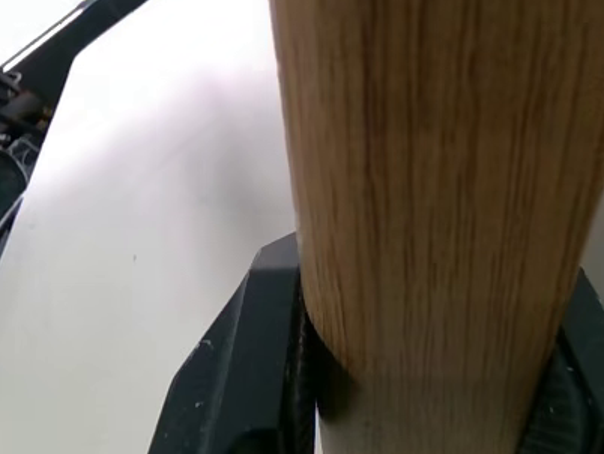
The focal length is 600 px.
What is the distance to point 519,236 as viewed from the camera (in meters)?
0.054

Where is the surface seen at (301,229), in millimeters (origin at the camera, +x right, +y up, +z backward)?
(0, 0, -62)

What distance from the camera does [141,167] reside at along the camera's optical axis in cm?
37.4

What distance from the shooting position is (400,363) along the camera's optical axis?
0.063m

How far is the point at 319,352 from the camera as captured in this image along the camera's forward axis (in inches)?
2.73

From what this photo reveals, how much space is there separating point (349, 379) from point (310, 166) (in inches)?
1.05

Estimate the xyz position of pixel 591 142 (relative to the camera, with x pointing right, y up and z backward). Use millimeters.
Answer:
(25, 7, -50)

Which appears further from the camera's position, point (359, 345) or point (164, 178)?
point (164, 178)

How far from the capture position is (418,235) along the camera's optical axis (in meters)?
0.054

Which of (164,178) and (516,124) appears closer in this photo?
(516,124)

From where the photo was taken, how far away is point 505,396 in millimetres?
66

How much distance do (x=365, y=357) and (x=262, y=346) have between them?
0.011 m

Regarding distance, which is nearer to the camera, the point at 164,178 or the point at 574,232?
the point at 574,232

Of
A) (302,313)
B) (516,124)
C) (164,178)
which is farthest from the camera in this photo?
(164,178)

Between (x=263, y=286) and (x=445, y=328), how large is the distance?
23mm

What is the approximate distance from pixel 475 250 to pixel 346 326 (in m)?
0.016

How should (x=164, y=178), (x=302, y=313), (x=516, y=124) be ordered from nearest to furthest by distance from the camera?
(x=516, y=124) → (x=302, y=313) → (x=164, y=178)

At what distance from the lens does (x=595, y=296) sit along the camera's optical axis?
69mm

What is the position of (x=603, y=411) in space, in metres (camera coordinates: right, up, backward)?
(0.029, -0.018, -0.056)

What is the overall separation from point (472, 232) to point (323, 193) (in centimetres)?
1.4

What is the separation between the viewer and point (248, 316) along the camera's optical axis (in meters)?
0.068

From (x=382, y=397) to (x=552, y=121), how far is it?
0.118 feet

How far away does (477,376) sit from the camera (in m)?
0.064
